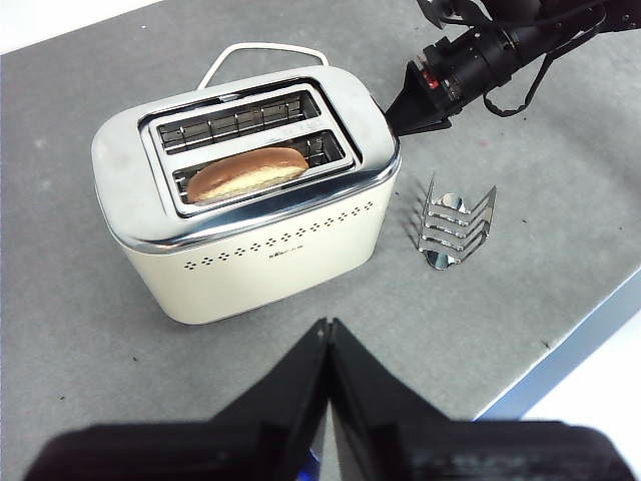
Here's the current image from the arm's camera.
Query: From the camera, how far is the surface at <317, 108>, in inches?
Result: 16.2
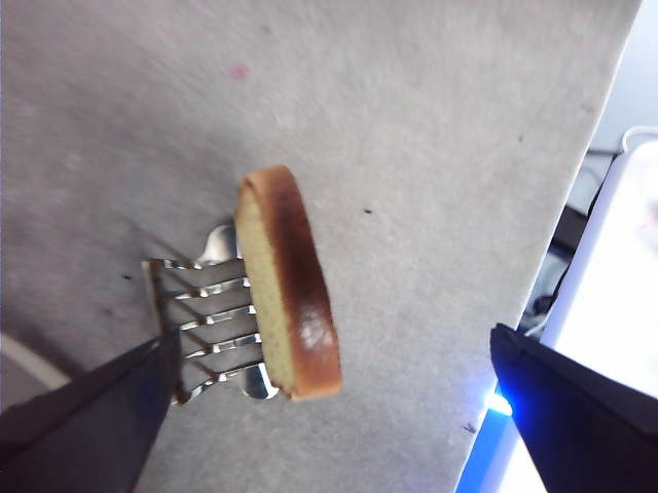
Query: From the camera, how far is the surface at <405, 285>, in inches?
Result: 12.6
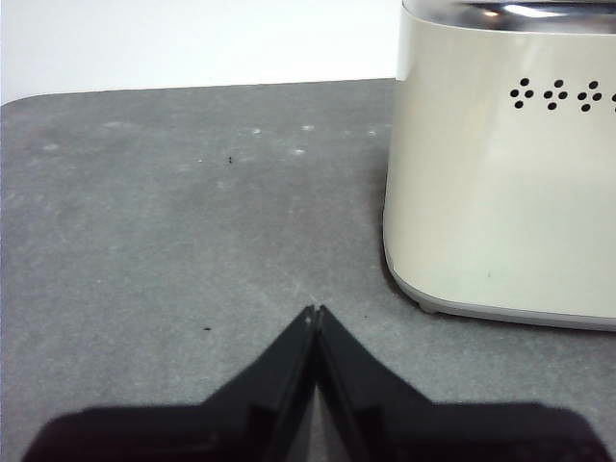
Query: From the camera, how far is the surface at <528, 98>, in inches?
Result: 7.2
